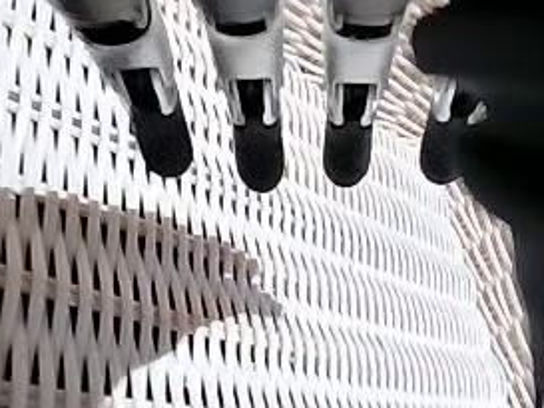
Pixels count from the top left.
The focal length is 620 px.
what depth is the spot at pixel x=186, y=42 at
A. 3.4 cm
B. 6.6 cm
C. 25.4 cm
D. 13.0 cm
C
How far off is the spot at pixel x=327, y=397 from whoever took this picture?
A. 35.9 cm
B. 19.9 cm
B
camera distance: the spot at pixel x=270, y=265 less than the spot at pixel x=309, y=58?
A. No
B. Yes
B
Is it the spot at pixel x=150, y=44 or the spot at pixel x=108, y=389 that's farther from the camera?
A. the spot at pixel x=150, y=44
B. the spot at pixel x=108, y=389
B
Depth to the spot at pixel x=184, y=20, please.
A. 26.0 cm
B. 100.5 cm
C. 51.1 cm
A
